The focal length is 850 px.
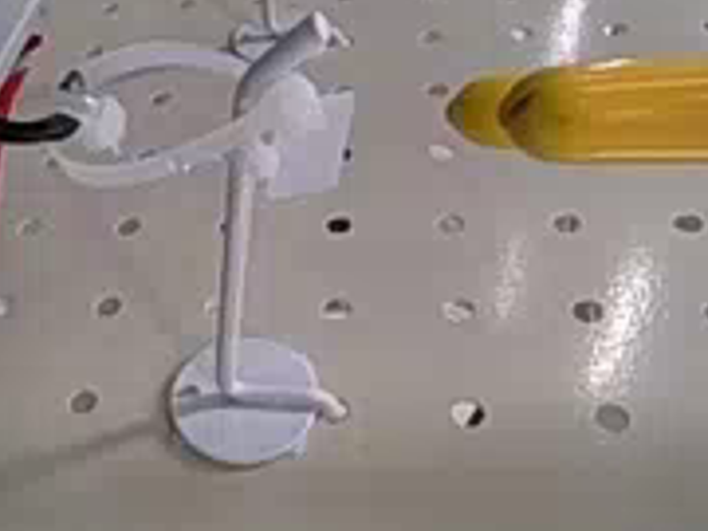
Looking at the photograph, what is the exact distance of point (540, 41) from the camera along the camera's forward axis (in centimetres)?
28.6

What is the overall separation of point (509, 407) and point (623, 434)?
2.3 cm

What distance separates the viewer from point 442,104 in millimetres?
265

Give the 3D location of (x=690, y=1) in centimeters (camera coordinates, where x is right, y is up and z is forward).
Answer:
(10.7, 8.6, 29.8)

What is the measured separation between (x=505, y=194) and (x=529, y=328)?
0.149 ft

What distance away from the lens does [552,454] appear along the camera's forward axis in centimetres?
18.6

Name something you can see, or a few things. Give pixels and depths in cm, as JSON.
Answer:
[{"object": "white hook", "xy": [237, 261], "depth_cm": 15.2}]

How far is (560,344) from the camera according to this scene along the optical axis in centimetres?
20.5

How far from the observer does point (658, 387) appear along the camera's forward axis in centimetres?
19.7

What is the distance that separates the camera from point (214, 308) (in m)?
0.21

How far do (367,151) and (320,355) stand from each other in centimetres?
7.4

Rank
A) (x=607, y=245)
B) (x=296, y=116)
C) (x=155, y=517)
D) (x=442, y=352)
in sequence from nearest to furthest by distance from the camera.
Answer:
1. (x=296, y=116)
2. (x=155, y=517)
3. (x=442, y=352)
4. (x=607, y=245)

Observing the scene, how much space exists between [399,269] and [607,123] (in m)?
0.12

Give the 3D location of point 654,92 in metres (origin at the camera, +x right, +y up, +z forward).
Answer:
(0.033, 0.019, 0.101)

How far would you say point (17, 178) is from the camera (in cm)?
24.5

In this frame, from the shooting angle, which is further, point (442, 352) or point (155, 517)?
point (442, 352)

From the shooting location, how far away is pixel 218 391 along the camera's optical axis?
190 millimetres
